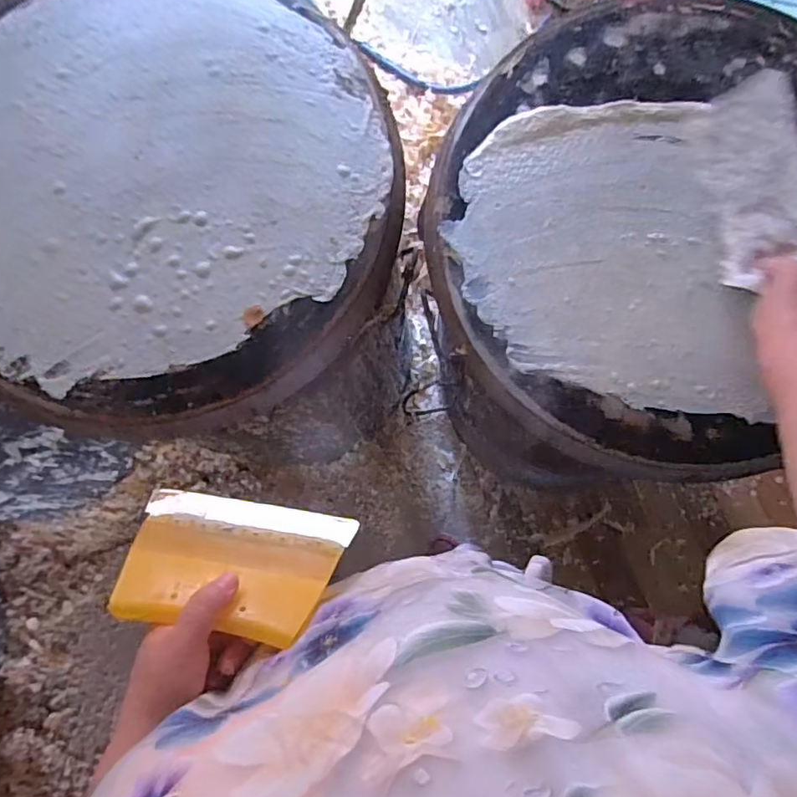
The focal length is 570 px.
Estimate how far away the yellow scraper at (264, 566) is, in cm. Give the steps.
Edges: (128, 550), (326, 589)
True size ≈ 15.1 cm
Size in the image = √((326 − 128)² + (589 − 550)²) = 202 px
Distance from the camera = focal length × true size / size in the image = 570 × 15.1 / 202 = 42.6 cm
